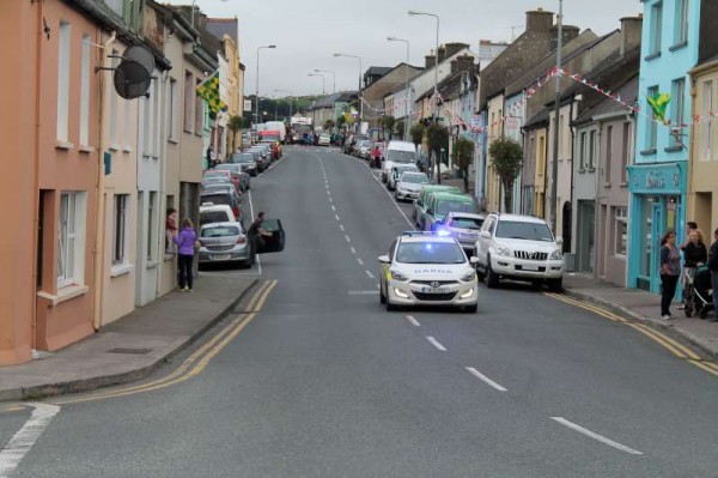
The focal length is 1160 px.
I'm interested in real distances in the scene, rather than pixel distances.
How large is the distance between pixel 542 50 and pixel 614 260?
117ft

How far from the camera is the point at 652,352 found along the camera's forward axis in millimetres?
19109

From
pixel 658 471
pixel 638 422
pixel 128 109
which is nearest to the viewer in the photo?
pixel 658 471

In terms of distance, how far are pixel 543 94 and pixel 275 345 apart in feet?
133

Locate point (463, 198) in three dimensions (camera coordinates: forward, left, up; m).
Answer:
(51.03, -4.60, 1.79)

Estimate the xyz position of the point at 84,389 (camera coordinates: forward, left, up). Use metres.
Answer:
(13.82, 3.27, -1.80)

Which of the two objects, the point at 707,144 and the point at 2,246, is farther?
the point at 707,144

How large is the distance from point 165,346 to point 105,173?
420 cm

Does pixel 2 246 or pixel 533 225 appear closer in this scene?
pixel 2 246

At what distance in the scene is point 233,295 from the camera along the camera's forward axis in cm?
2869

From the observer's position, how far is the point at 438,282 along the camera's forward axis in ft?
81.0

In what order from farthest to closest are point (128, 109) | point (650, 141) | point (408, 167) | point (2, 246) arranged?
point (408, 167) → point (650, 141) → point (128, 109) → point (2, 246)

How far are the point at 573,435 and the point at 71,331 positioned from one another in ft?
32.4

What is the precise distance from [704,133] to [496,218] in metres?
7.29

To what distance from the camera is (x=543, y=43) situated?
7075cm

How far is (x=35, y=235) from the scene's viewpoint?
15828mm

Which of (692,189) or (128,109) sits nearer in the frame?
(128,109)

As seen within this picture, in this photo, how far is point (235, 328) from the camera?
2197cm

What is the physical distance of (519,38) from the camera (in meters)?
71.1

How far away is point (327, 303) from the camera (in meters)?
27.7

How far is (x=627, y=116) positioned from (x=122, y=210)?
1900 centimetres

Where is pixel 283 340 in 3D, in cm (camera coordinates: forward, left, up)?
(1945, 127, -170)

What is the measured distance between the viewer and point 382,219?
59906 mm
